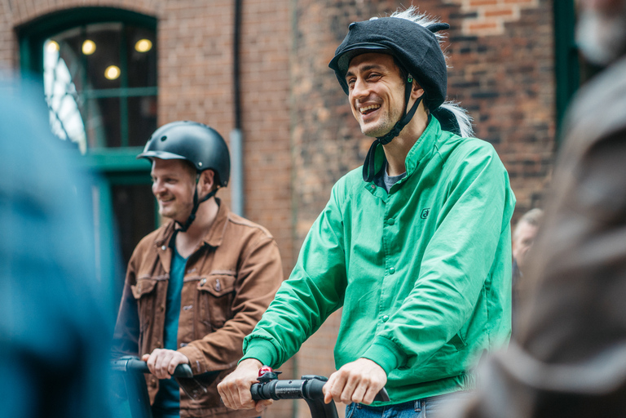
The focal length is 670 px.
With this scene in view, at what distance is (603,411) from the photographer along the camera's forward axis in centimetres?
75

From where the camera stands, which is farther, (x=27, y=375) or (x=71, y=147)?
(x=71, y=147)

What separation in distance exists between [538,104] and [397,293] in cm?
456

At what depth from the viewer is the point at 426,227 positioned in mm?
2420

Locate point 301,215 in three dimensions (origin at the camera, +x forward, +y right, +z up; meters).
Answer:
(6.91, -0.11, -0.07)

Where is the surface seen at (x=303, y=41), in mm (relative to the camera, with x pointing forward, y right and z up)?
(6984, -97, 1740)

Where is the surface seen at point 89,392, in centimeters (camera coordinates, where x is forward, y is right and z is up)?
(148, -49, -40)

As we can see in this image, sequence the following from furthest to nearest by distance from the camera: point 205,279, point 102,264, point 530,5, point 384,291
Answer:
point 102,264 → point 530,5 → point 205,279 → point 384,291

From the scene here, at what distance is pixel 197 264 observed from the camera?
388cm

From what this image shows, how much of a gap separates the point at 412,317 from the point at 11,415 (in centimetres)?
114

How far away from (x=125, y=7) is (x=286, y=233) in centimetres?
322

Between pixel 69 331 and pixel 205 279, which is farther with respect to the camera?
pixel 205 279

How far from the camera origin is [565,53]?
6.47 m

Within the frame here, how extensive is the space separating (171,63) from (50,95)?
181cm

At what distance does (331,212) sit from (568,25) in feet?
15.6

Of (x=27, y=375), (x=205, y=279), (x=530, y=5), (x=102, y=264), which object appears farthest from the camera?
(x=102, y=264)

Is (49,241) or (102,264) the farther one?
(102,264)

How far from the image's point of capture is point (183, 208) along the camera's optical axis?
13.4 ft

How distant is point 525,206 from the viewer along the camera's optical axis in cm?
630

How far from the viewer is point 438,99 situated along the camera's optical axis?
2.74 m

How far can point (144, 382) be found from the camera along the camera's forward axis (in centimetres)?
345

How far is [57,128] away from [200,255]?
17.0ft

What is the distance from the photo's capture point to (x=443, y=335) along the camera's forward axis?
208 centimetres
